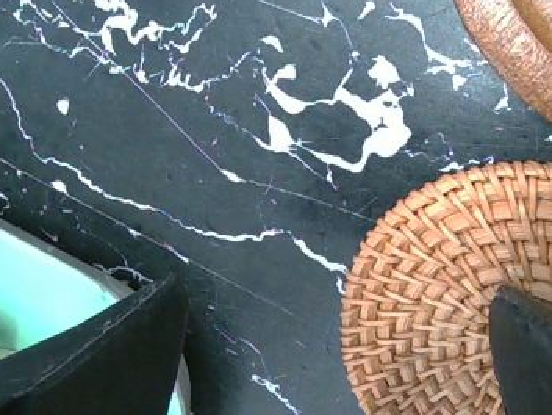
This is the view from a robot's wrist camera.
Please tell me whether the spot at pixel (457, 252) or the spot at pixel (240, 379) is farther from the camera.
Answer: The spot at pixel (240, 379)
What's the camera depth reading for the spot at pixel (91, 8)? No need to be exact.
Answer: 18 cm
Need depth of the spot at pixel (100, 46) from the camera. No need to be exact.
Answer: 19 cm
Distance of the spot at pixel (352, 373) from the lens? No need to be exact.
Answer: 17 cm
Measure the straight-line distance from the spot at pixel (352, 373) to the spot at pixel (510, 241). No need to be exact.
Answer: 6 cm
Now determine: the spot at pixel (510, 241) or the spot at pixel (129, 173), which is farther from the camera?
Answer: The spot at pixel (129, 173)
